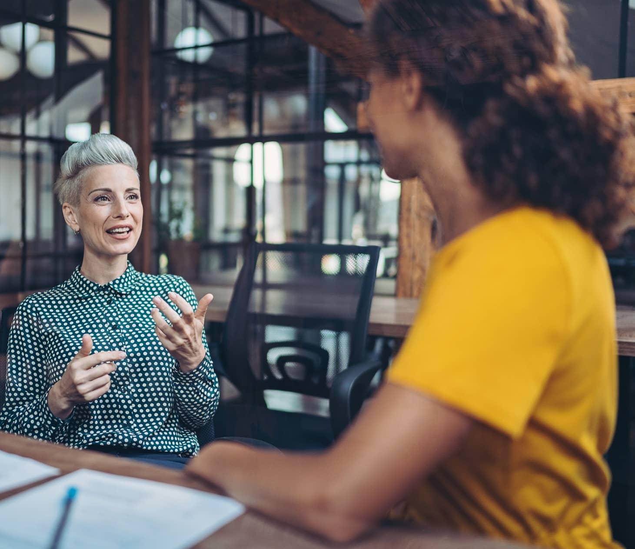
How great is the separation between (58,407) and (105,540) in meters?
0.61

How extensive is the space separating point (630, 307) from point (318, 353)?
1397 millimetres

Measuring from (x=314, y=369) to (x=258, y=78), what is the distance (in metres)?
3.16

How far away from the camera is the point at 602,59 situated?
1707mm

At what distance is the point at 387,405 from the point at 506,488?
0.20 meters

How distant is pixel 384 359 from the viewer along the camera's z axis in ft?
7.31

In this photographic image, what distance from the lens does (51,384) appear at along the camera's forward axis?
1315 millimetres

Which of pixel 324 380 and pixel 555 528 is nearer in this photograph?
pixel 555 528

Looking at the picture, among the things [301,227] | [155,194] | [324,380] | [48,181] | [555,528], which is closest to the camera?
[555,528]

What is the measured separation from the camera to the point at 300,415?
1.94 metres

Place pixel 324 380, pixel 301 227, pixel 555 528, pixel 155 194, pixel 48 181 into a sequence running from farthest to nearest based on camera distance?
pixel 301 227, pixel 155 194, pixel 48 181, pixel 324 380, pixel 555 528

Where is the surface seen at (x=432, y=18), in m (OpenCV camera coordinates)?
(0.14, -0.31, 0.77)

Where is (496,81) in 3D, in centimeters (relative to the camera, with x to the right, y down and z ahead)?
(19, -20, 68)

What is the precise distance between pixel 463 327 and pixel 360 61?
545 millimetres

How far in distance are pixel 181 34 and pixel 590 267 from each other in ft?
19.3

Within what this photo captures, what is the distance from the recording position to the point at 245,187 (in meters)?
5.67

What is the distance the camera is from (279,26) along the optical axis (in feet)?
15.9

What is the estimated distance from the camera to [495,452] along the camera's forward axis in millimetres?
645

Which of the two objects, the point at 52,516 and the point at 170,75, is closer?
the point at 52,516

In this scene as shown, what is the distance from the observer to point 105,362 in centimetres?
120

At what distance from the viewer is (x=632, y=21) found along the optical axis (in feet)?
6.28

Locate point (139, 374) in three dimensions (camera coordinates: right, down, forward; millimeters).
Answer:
(-377, 212, 1371)
